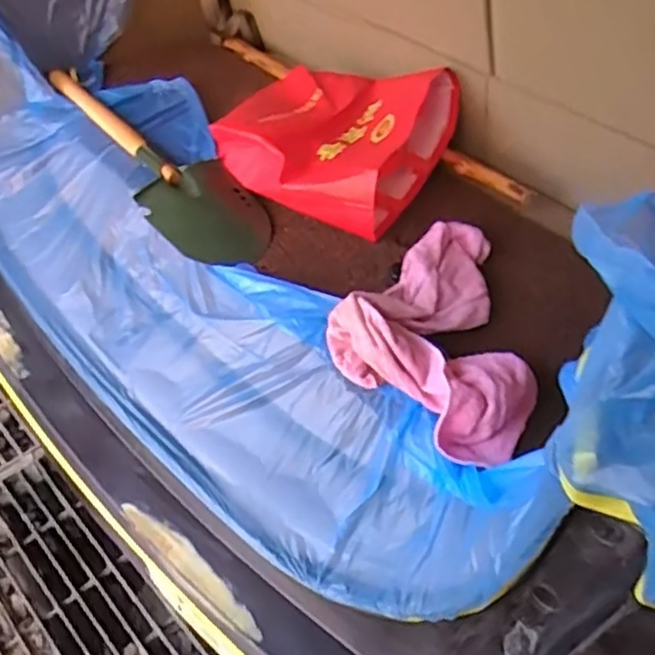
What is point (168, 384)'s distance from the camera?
3.204ft

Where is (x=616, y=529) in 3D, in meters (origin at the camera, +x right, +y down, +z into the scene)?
(0.200, 0.140, 0.461)

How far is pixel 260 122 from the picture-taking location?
3.549 ft

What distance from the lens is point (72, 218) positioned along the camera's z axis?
1.172 m

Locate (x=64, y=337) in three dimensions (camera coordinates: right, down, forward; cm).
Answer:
(-42.3, 1.6, 107.3)

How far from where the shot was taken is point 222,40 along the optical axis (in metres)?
1.482

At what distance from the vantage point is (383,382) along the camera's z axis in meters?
0.838

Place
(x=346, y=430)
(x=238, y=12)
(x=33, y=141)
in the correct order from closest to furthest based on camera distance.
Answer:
(x=346, y=430) < (x=33, y=141) < (x=238, y=12)

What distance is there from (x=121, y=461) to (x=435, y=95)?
0.765m

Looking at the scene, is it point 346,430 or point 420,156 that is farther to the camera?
point 420,156

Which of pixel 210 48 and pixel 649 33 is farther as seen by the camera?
pixel 210 48

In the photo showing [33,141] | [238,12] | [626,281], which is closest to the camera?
[626,281]

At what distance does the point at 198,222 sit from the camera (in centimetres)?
102.5

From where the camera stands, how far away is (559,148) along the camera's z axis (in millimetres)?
1049

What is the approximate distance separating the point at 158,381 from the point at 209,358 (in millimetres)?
97

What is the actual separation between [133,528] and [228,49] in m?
1.056

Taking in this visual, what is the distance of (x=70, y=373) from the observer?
1.066 meters

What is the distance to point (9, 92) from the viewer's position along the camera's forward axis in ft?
4.208

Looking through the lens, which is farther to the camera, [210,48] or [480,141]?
[210,48]

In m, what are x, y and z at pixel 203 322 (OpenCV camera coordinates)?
(-0.181, -0.007, 0.972)

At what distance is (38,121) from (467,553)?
1.129 meters

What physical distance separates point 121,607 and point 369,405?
920mm

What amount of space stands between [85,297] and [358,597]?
651 mm
